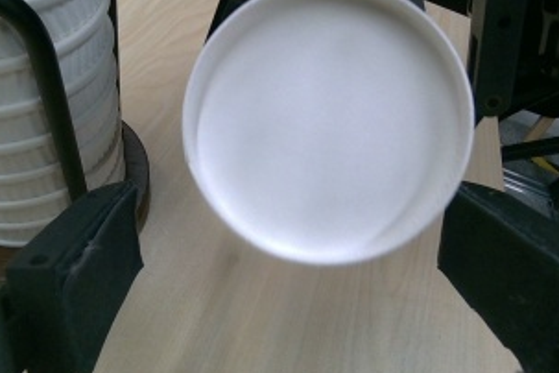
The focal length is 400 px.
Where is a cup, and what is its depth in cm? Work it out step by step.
Position in the image: (329, 117)
Opposite edges: (183, 121), (473, 121)
Size in the image = 473 − 183 = 290 px
Real size ≈ 5.8 cm
Distance = focal length × real size ÷ size in the image = 400 × 5.8 ÷ 290 = 8.0 cm
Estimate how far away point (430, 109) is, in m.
0.082
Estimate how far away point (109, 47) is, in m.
0.136
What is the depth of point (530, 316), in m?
0.065
